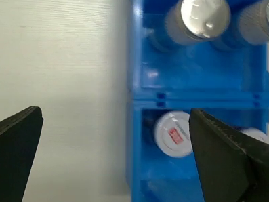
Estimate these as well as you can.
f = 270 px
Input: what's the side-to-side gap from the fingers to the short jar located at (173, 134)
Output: 7.0 cm to the right.
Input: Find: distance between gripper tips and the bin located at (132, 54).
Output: 19.8 cm.
